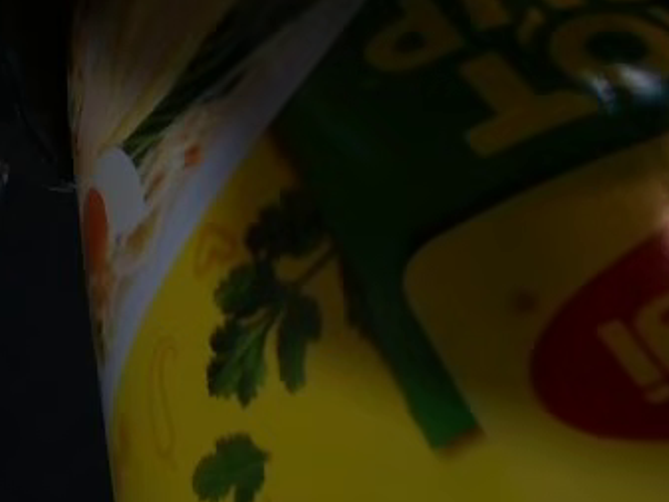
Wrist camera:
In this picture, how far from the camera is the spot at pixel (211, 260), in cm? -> About 6.0 centimetres from the camera.
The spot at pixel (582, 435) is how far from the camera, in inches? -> Close to 2.1 inches.
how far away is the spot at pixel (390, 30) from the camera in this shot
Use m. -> About 0.062 metres from the camera.
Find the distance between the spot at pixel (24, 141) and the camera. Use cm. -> Approximately 8.3 centimetres.
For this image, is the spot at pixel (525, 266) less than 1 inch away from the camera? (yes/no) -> No
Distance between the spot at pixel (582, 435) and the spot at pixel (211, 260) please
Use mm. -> 29 millimetres or so.
